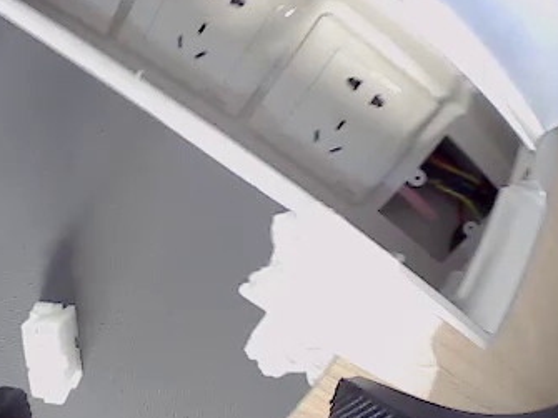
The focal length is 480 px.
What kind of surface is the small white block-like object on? It is on a plain, dark grey surface.
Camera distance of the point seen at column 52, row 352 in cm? It's roughly 10.1 cm from the lens.
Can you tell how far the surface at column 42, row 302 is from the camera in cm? 12.0 cm.
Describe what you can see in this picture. A white panel with several power sockets runs along the top, with an open section on the right where coloured wires show. Below it is a grey surface with a small white block-like object at the lower left and a bright white, crumpled-looking item near the middle. Some light wood is visible at the lower right, along with dark parts at the bottom edge.
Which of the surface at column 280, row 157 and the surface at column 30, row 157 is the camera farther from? The surface at column 280, row 157 is further away.
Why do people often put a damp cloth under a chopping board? It stops the board from sliding around while they cut.
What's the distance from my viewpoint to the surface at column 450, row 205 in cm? Around 29.9 cm.
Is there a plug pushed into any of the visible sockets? No, the visible sockets are all empty.
